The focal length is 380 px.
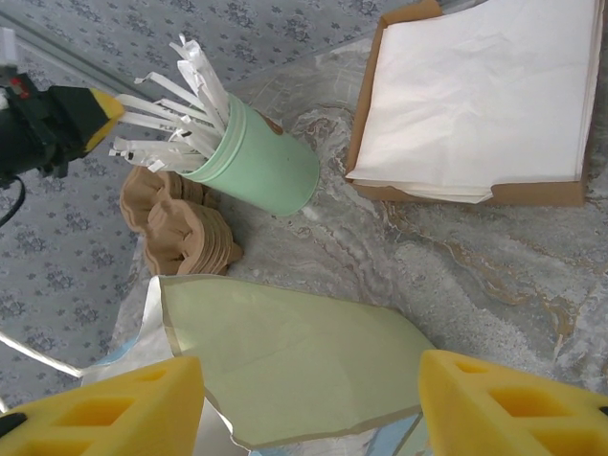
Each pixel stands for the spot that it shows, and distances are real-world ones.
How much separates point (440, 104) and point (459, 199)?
10.1 cm

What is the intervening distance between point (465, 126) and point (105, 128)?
0.361 m

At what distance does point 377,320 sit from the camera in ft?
0.955

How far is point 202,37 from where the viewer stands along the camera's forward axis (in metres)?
0.612

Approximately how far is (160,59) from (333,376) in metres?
0.700

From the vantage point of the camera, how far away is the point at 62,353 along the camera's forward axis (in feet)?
2.337

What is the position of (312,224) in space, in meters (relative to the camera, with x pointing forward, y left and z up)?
(0.483, -0.011, 0.004)

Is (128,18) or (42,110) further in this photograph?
(128,18)

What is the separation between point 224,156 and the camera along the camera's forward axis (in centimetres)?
39.1

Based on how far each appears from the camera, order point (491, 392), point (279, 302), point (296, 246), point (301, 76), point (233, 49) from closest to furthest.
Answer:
point (491, 392)
point (279, 302)
point (296, 246)
point (301, 76)
point (233, 49)

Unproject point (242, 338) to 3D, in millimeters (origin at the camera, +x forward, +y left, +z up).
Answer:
(185, 30, -55)

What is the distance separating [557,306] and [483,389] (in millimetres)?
289

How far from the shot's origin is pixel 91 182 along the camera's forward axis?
0.753 m

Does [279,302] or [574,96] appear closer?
[279,302]

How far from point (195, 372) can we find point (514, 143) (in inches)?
12.55

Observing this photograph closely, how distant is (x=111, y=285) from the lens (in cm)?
78.4

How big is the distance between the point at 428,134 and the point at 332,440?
0.303m

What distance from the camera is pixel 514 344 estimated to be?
1.019 ft

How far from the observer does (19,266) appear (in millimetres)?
660

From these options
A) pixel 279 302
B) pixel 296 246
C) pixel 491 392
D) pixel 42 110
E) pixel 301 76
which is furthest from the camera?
pixel 301 76

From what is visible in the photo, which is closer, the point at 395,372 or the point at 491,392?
the point at 491,392

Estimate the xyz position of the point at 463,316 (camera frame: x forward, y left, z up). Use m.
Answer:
(0.341, -0.147, -0.081)

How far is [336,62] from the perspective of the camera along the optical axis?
539 mm
